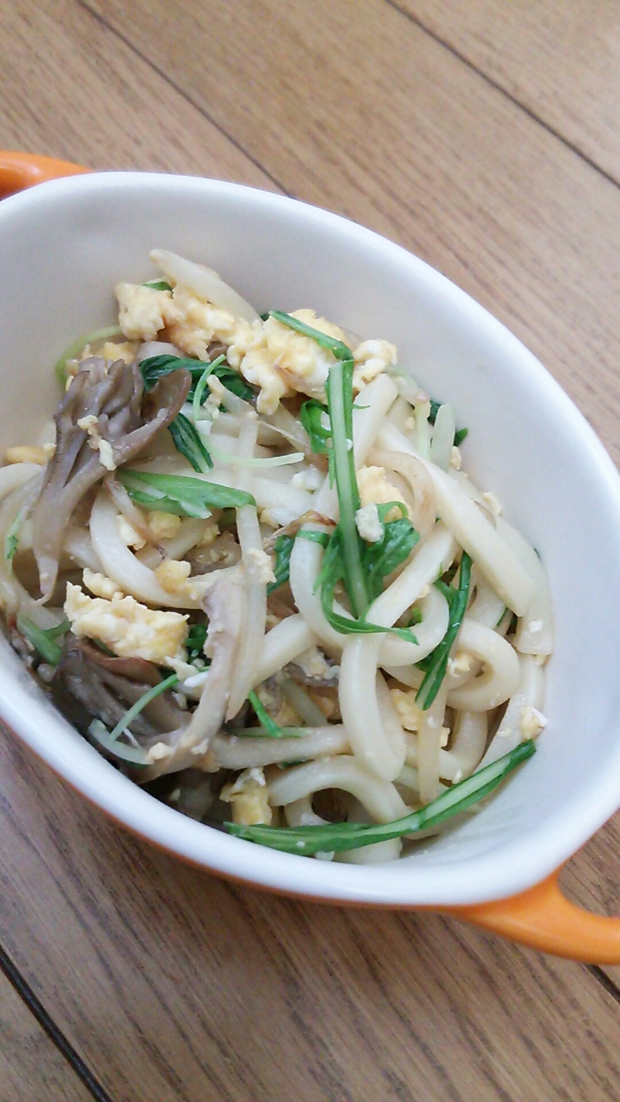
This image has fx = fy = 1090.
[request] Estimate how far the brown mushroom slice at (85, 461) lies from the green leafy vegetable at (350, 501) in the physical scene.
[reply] 54 millimetres
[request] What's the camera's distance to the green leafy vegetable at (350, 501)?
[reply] 211 millimetres
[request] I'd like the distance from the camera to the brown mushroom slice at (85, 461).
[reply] 219 millimetres
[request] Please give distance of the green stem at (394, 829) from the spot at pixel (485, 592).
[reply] 53 millimetres
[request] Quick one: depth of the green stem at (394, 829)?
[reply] 210 millimetres
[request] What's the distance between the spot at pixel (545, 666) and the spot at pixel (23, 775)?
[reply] 115 millimetres
